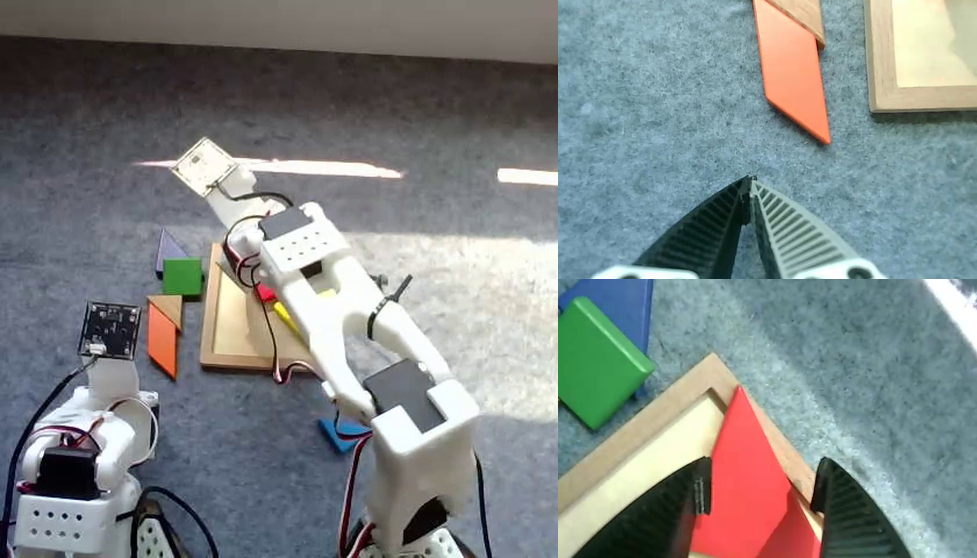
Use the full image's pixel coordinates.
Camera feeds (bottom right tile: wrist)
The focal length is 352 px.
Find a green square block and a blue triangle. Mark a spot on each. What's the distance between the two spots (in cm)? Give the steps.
Green square block: at (591, 363), depth ≈ 12.4 cm
Blue triangle: at (617, 280), depth ≈ 13.1 cm
Offset across the image ≈ 3.2 cm
Depth offset = 13.1 - 12.4 = 0.7 cm
Distance = √(offset across the image² + depth offset²) = √(3.2² + 0.7²) = 3.3 cm
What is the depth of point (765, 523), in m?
0.141
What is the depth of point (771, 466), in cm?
14.1
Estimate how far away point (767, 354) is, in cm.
14.9
